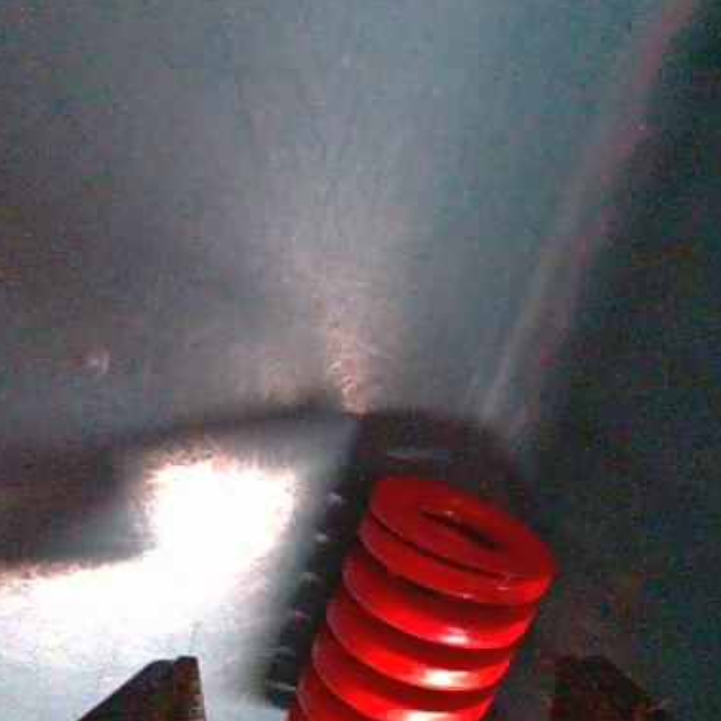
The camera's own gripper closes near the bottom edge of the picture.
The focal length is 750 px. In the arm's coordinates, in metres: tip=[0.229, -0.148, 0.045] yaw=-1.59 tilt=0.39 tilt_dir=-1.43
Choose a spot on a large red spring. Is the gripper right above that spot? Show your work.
Large red spring: at (414, 664)
Going straight down, the gripper lands at: (342, 632)
Error right in the image ~ 0.008 m
Error up in the image ~ -0.003 m
Image right, in the arm's axes = (cos(yaw), sin(yaw)) = (cos(-1.59), sin(-1.59)) = (-0.019, -1.000)
Image up, in the arm's axes = (-sin(yaw), cos(yaw)) = (1.000, -0.019)
Move = error right * image right + error up * image up = 0.008 * (-0.019, -1.000) + (-0.003) * (1.000, -0.019) = (-0.003, -0.008) m
Target = tip + move = (0.229, -0.148) + (-0.003, -0.008) = (0.226, -0.156) m
Length of the move = sqrt((-0.003)**2 + (-0.008)**2) = 0.009 m
Lined up (within 0.02 m)? 0.009 < 0.02, so yes
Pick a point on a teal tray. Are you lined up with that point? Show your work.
Teal tray: at (33, 248)
Going straight down, the gripper lands at: (342, 632)
Error right in the image ~ -0.032 m
Error up in the image ~ 0.054 m
Image right, in the arm's axes = (cos(yaw), sin(yaw)) = (cos(-1.59), sin(-1.59)) = (-0.019, -1.000)
Image up, in the arm's axes = (-sin(yaw), cos(yaw)) = (1.000, -0.019)
Move = error right * image right + error up * image up = -0.032 * (-0.019, -1.000) + 0.054 * (1.000, -0.019) = (0.055, 0.031) m
Target = tip + move = (0.229, -0.148) + (0.055, 0.031) = (0.284, -0.117) m
Length of the move = sqrt(0.055**2 + 0.031**2) = 0.063 m
Lined up (within 0.02 m)? 0.063 >= 0.02, so no
